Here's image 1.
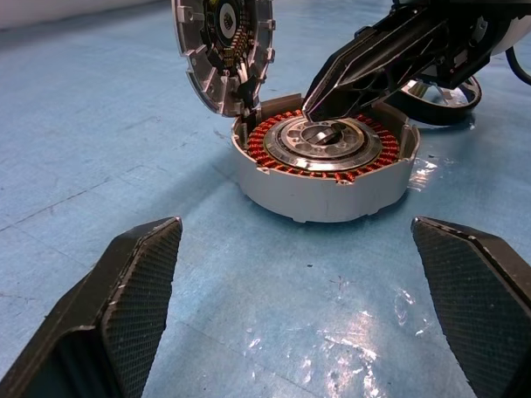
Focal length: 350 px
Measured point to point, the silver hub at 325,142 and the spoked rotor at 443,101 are 12 cm apart.
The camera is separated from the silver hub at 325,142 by 17 cm.
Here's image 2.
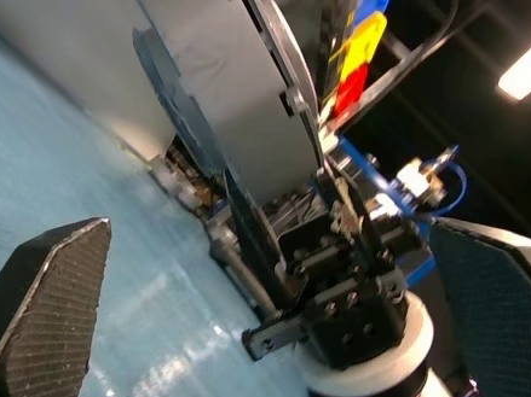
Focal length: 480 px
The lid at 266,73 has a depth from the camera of 14 cm.
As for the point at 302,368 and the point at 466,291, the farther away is the point at 302,368.
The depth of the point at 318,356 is 21 cm.
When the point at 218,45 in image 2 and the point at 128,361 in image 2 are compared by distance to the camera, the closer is the point at 218,45 in image 2.
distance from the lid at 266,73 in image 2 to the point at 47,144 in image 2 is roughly 35 cm
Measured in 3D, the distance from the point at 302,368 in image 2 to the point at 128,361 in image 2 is 11 cm.
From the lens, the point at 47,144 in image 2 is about 42 cm away.
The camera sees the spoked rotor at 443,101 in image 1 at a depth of 24 cm.
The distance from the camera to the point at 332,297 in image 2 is 20 cm.
